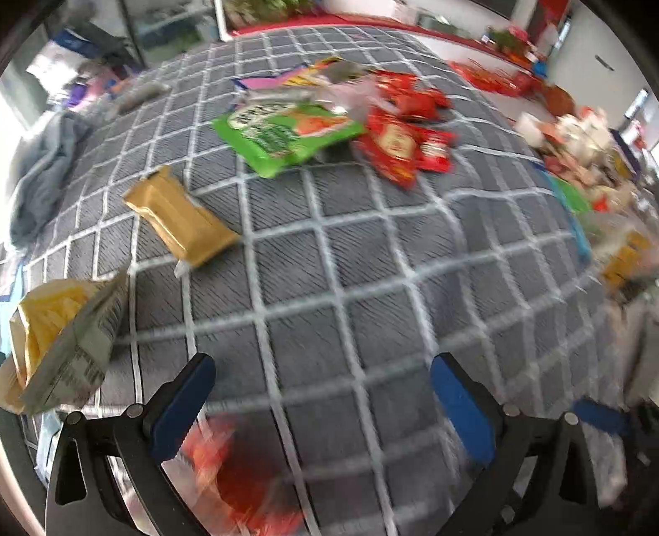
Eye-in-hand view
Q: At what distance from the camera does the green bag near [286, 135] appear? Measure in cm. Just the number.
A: 15
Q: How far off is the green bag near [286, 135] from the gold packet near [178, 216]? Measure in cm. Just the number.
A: 8
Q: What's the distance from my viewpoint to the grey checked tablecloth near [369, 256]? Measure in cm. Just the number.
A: 12
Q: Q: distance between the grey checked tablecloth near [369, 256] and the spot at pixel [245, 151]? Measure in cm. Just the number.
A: 10
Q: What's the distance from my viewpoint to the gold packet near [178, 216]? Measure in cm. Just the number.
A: 12
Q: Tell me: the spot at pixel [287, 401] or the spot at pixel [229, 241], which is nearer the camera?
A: spot at pixel [287, 401]
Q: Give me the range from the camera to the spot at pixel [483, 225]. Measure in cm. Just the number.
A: 14
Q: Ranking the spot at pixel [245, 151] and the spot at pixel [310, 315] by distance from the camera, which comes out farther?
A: spot at pixel [245, 151]
